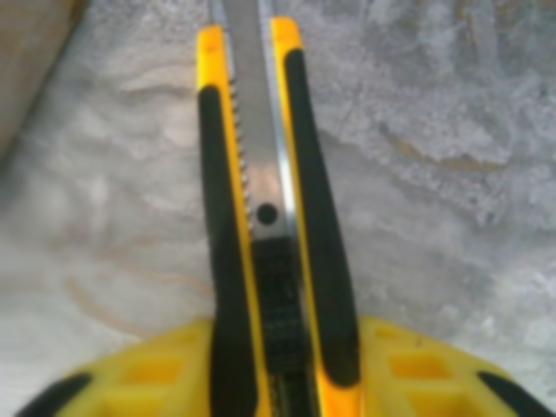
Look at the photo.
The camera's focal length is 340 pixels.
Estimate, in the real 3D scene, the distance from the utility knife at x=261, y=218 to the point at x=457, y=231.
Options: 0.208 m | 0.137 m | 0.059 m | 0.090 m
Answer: 0.059 m
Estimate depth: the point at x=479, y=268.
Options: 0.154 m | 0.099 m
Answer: 0.099 m
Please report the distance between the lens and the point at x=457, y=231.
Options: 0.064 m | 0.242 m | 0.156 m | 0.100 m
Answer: 0.100 m
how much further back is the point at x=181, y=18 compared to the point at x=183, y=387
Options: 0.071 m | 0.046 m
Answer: 0.046 m
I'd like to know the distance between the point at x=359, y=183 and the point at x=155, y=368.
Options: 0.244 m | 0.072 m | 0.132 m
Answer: 0.072 m
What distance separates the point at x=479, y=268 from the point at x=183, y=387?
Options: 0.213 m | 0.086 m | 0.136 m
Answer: 0.086 m
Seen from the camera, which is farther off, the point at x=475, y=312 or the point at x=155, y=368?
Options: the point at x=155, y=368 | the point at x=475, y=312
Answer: the point at x=475, y=312
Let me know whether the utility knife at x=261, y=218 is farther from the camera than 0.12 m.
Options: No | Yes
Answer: No
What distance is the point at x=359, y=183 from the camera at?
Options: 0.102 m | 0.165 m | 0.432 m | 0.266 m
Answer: 0.102 m
